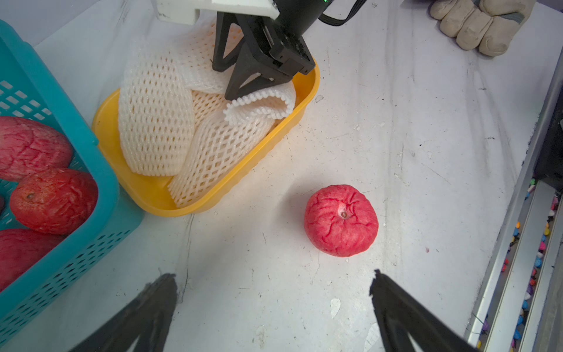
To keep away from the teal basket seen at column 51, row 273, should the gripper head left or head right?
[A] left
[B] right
[B] right
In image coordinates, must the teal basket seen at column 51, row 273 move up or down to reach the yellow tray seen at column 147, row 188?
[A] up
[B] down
[A] up
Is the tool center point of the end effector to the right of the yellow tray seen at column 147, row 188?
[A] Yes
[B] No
[A] Yes
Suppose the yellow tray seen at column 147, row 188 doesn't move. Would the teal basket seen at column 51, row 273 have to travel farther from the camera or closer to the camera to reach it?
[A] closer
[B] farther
[B] farther
